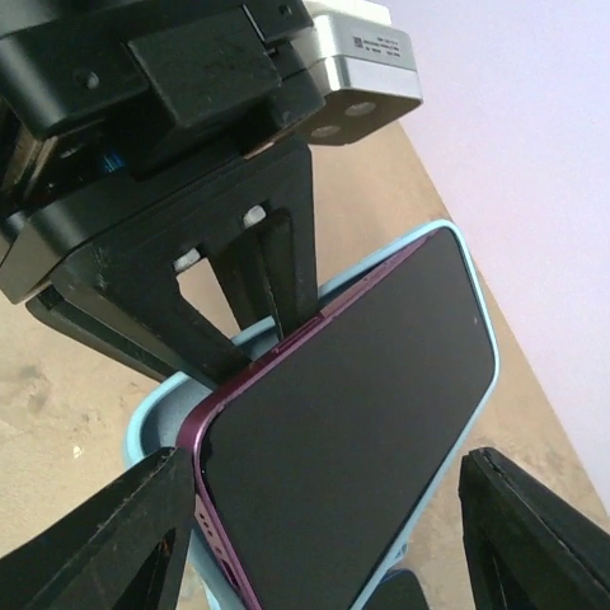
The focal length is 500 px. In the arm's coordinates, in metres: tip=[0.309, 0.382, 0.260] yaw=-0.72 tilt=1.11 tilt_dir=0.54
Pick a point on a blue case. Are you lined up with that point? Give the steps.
Blue case: pixel (158, 418)
Going straight down, the gripper lands at: (275, 494)
Gap right in the image ≈ -0.026 m
Gap up in the image ≈ 0.016 m
Image right, in the arm's axes = (cos(yaw), sin(yaw)) = (cos(-0.72), sin(-0.72)) = (0.752, -0.659)
Image up, in the arm's axes = (-sin(yaw), cos(yaw)) = (0.659, 0.752)
Move = gap right × image right + gap up × image up = -0.026 × (0.752, -0.659) + 0.016 × (0.659, 0.752) = (-0.009, 0.029) m
Goal = tip + move = (0.309, 0.382) + (-0.009, 0.029) = (0.300, 0.411) m
Length of the move = √((-0.009)² + 0.029²) = 0.030 m
Lined up (within 0.02 m)? 0.030 ≥ 0.02, so no
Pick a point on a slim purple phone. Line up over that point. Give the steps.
Slim purple phone: pixel (318, 450)
Going straight down, the gripper lands at: (275, 494)
Gap right in the image ≈ 0.012 m
Gap up in the image ≈ 0.012 m
Image right, in the arm's axes = (cos(yaw), sin(yaw)) = (cos(-0.72), sin(-0.72)) = (0.752, -0.659)
Image up, in the arm's axes = (-sin(yaw), cos(yaw)) = (0.659, 0.752)
Move = gap right × image right + gap up × image up = 0.012 × (0.752, -0.659) + 0.012 × (0.659, 0.752) = (0.017, 0.001) m
Goal = tip + move = (0.309, 0.382) + (0.017, 0.001) = (0.326, 0.383) m
Length of the move = √(0.017² + 0.001²) = 0.017 m
Lined up before the move (within 0.02 m)? 0.017 < 0.02, so yes
